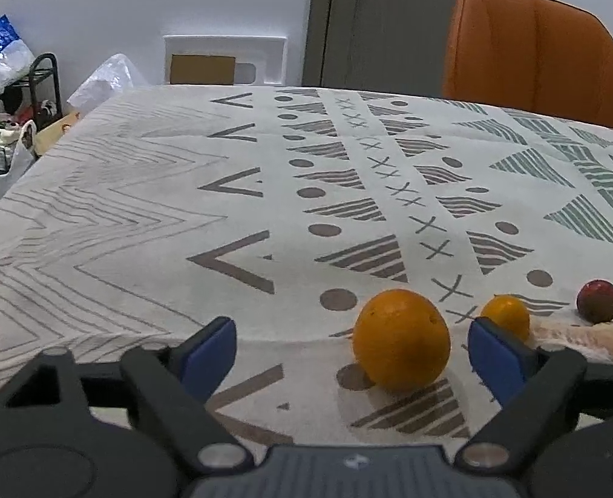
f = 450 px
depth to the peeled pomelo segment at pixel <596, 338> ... 18.2 cm.
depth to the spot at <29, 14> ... 132.7 cm.
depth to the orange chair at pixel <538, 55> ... 71.0 cm.
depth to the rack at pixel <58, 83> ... 148.3 cm.
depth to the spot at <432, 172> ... 32.9 cm.
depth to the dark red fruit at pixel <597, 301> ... 20.5 cm.
